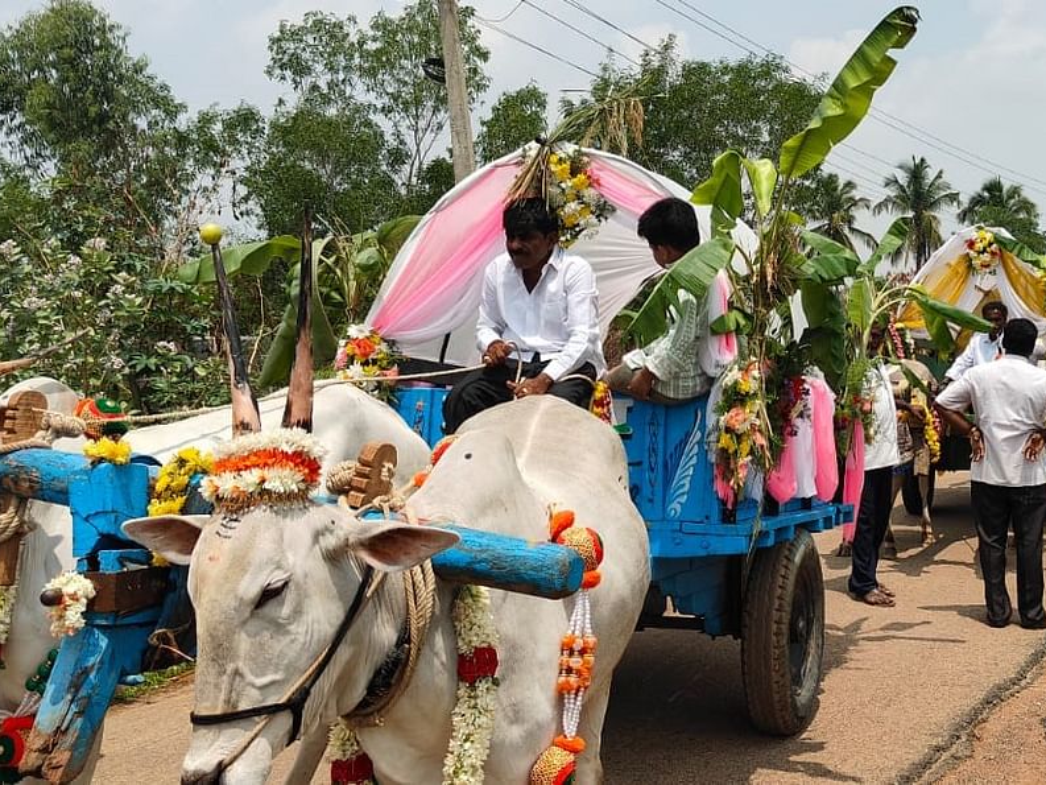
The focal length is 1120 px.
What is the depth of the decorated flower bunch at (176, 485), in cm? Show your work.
Endpoints: (196, 446), (152, 516)
True size: about 20.4 cm
Apparent size = sqrt((196 - 152)^2 + (516 - 446)^2) = 83 px
Distance = focal length * true size / apparent size = 1120 * 20.4 / 83 = 275.3 cm
